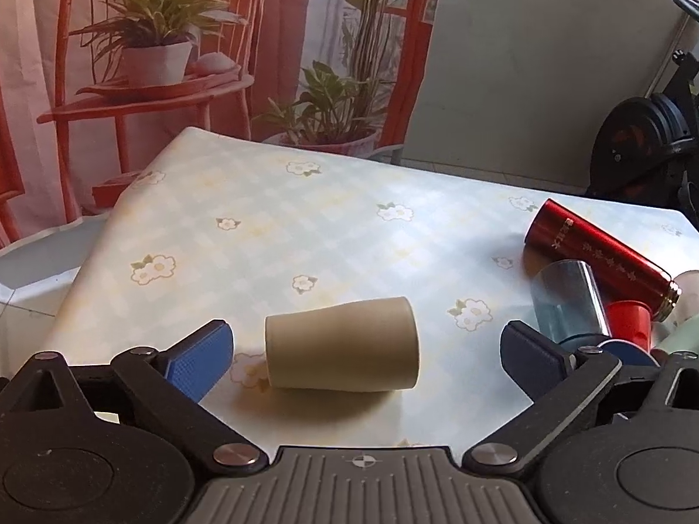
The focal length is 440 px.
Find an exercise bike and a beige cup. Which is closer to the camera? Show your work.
Exercise bike: pixel (648, 154), depth ≈ 118.5 cm
Beige cup: pixel (355, 345), depth ≈ 28.9 cm
Compare the depths: 28.9 < 118.5
Closer to the camera: beige cup
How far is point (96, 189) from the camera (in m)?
0.802
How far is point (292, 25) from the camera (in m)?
0.868
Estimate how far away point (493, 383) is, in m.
0.348
